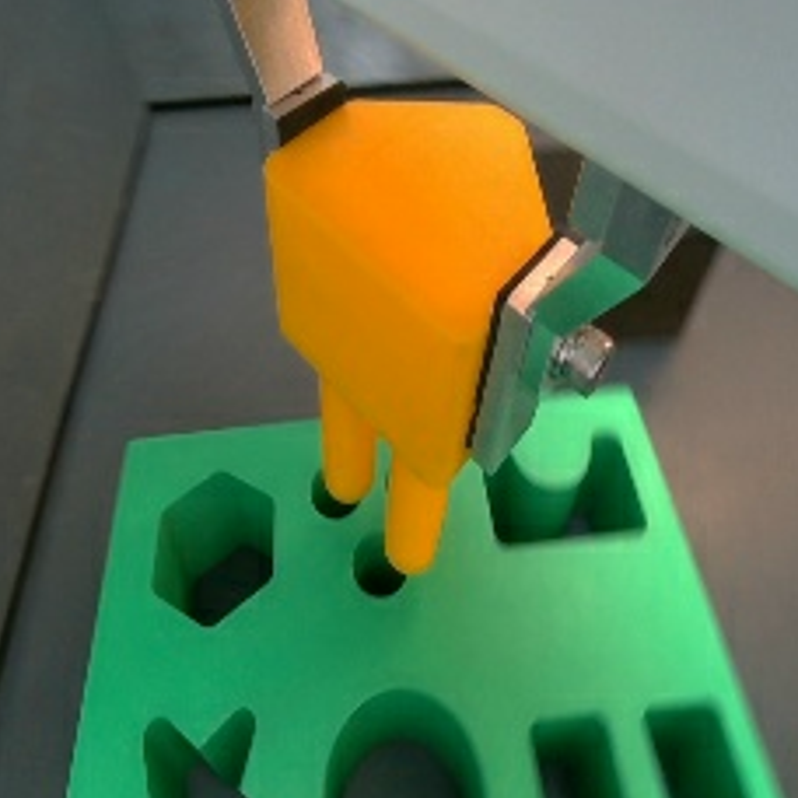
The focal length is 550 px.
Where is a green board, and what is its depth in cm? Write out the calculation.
Pixel: (561, 631)
Edge pixels: (96, 640), (719, 640)
Span in the image = 719 − 96 = 623 px
Actual span ≈ 22.8 cm
Depth = focal length × actual span ÷ span in the image = 550 × 22.8 ÷ 623 = 20.1 cm
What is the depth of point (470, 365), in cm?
11.4
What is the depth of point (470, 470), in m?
0.231
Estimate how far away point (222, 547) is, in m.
0.263
